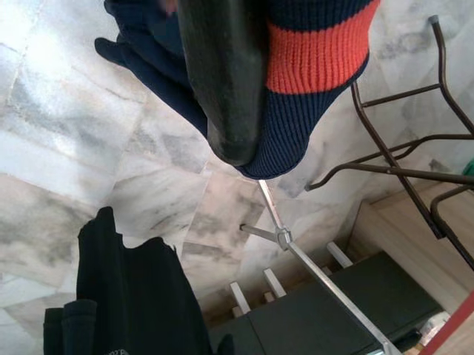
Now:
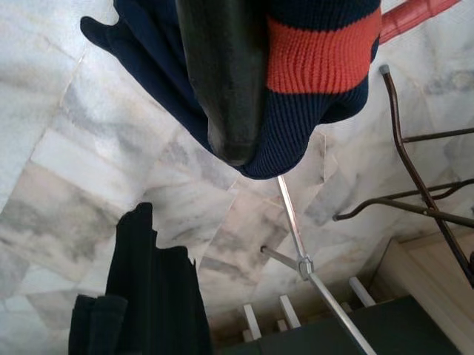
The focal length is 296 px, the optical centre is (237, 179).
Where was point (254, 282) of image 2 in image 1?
[237, 260]
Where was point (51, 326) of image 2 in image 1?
[36, 335]
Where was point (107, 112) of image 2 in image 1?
[63, 105]
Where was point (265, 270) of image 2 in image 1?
[246, 247]
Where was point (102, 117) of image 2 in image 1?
[58, 112]
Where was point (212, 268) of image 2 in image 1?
[194, 252]
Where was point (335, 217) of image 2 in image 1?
[307, 187]
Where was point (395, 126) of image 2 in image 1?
[354, 92]
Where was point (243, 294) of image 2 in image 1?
[228, 273]
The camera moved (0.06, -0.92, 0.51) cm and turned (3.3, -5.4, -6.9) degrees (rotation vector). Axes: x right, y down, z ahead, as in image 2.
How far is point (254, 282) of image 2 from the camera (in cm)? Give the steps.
In image 1: (237, 260)
Lens distortion: small
Corrected for the turn = (237, 260) rotated by (-3.3, 5.4, 6.9) degrees = (254, 280)
Shift in y = 280 - 282 = -2 px, too small to triangulate
Depth ≈ 126.3 cm
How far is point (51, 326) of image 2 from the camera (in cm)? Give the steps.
In image 1: (36, 335)
Lens distortion: small
Corrected for the turn = (36, 335) rotated by (-3.3, 5.4, 6.9) degrees = (52, 324)
Shift in y = 324 - 326 = -2 px, too small to triangulate
Depth ≈ 112.7 cm
